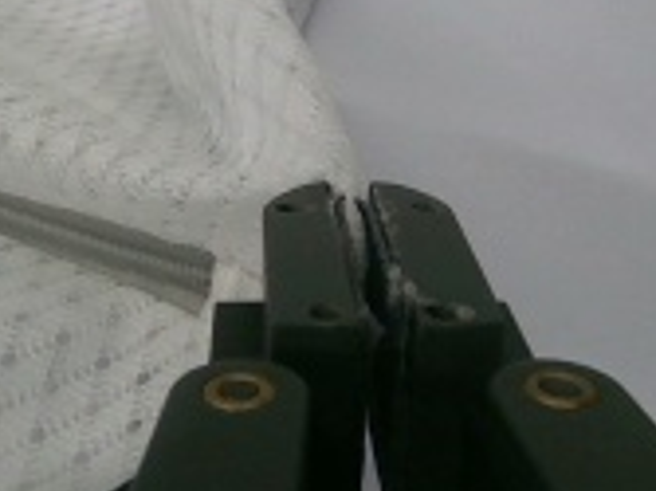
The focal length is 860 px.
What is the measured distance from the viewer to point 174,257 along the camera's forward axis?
16.3cm

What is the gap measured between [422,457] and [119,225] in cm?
10.1

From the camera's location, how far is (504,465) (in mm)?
69

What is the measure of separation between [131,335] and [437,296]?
9.1 centimetres

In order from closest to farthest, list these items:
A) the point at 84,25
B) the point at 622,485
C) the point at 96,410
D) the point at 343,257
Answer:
the point at 622,485, the point at 343,257, the point at 96,410, the point at 84,25

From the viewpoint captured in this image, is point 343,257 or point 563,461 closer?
point 563,461

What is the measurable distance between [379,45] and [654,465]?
12.9 centimetres

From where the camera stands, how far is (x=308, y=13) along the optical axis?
19.1 centimetres

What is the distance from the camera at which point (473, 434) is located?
7.9cm

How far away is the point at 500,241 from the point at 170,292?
0.206ft

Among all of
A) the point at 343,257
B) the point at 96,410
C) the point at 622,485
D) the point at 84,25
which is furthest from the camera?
the point at 84,25

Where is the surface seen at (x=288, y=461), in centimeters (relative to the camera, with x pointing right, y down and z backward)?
(-0.3, 1.6, -6.4)

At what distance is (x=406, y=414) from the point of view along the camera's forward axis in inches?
3.17

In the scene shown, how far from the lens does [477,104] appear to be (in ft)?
0.543

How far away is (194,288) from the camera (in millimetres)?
164

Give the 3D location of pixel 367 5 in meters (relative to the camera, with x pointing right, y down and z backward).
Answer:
(0.008, -0.052, -0.183)

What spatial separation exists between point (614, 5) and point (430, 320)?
110mm

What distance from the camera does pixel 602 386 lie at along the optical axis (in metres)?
0.074

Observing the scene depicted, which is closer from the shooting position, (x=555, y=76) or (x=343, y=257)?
(x=343, y=257)

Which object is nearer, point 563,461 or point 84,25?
point 563,461

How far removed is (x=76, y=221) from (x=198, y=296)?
30 millimetres

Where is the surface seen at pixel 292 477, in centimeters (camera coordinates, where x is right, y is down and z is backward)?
(-0.3, 1.7, -6.2)

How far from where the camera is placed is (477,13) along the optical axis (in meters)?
0.172
